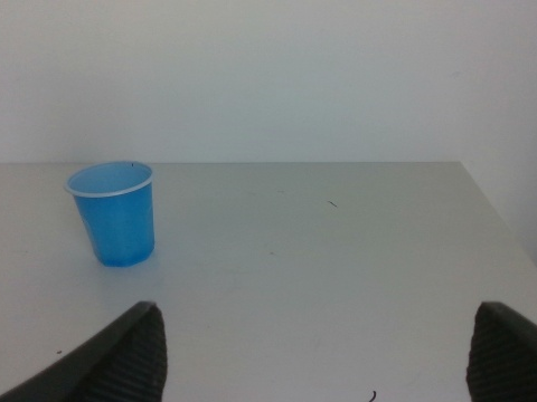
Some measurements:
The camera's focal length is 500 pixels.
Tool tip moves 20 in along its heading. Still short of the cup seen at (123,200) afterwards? Nope.
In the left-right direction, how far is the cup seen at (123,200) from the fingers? Left: 5.6 in.
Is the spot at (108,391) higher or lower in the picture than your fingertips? Lower.
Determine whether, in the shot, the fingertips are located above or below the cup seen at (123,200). Below.
